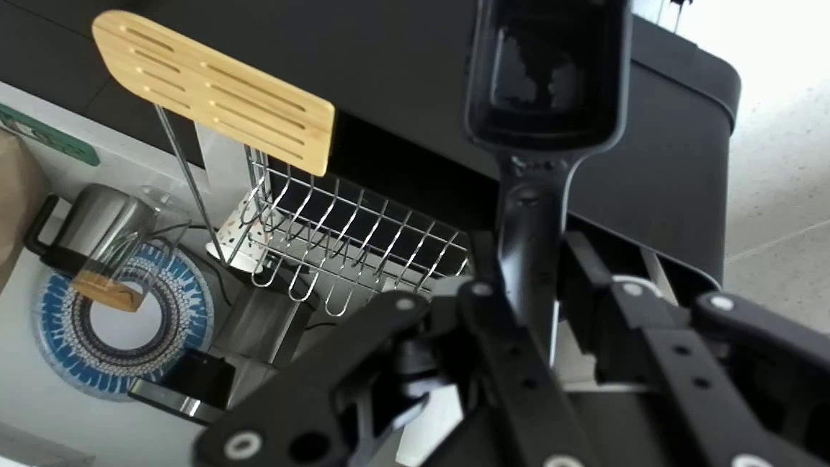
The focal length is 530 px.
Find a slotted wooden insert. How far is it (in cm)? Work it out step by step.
Pixel: (173, 71)
Edge pixels: (93, 35), (330, 143)
Apparent size = sqrt((330 - 93)^2 + (143 - 35)^2) = 260 px
Physical size ≈ 11.0 cm
Depth = focal length * physical size / apparent size = 530 * 11.0 / 260 = 22.4 cm
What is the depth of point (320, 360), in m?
0.099
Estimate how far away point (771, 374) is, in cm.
10.8
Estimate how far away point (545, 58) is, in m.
0.144
